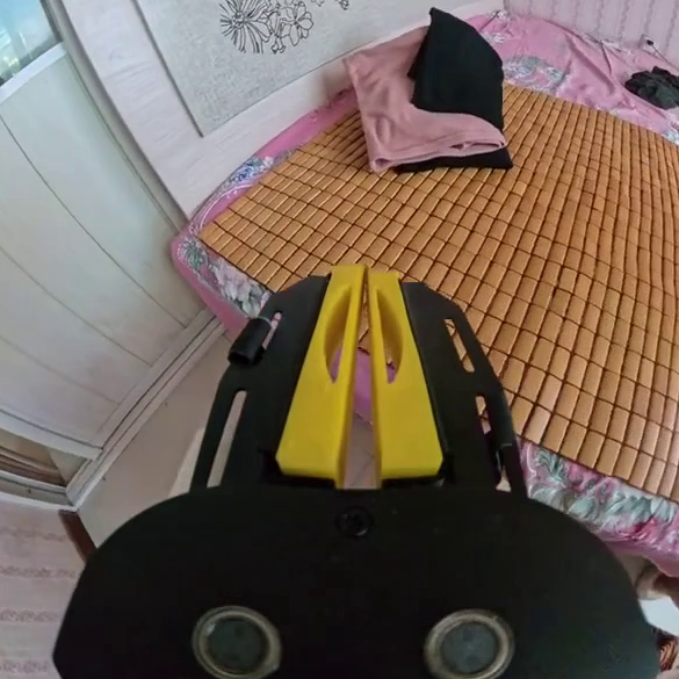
What's the additional depth of pixel x=115, y=388 compared with pixel x=427, y=268, in cm? Digits only.
Answer: 63.6
Depth comparison between pixel x=232, y=277 and pixel x=296, y=139: which is farther?
Answer: pixel x=296, y=139
If you measured from the camera, would pixel x=471, y=34 or pixel x=170, y=284 be closer?
Answer: pixel x=471, y=34
how far between pixel x=115, y=388 and pixel x=107, y=351
(Unit: cm) Digits only.
Answer: 21.7
Estimate the distance from the camera to pixel x=107, y=351. (Unit: cm) Digits only.
Answer: 106.7
Taking depth into account, what's the distance between pixel x=471, y=34 and pixel x=427, y=268, in cm? Digits only.
Answer: 70.7
